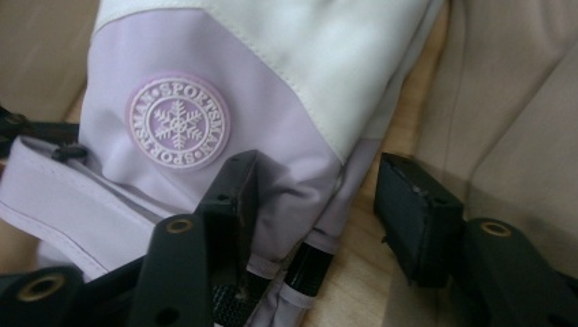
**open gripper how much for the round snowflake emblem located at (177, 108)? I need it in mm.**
About 33 mm

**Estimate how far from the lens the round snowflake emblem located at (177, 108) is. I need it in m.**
About 0.097 m

